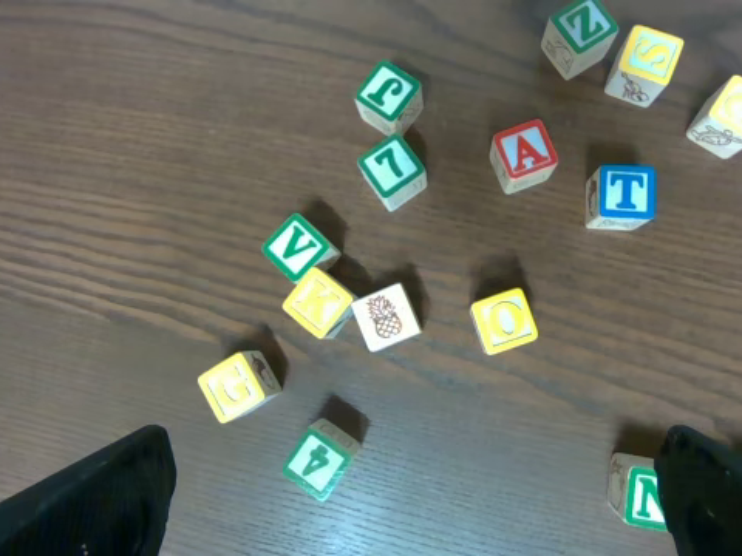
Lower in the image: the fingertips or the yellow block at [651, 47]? the fingertips
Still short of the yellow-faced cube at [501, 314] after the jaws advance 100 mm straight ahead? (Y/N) Y
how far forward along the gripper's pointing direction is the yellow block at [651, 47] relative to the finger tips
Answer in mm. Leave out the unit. 246
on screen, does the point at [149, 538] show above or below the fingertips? below
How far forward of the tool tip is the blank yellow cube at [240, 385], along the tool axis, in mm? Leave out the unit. 155
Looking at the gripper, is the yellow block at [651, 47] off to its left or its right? right
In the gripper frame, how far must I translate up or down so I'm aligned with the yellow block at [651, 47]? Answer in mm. 66 up
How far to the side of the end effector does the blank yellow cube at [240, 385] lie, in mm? 95 left
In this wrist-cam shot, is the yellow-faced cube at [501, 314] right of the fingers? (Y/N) Y
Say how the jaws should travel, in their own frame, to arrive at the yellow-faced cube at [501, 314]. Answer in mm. 50 right, 66 down, 168 forward
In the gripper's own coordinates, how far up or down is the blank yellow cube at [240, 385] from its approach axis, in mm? 105 down
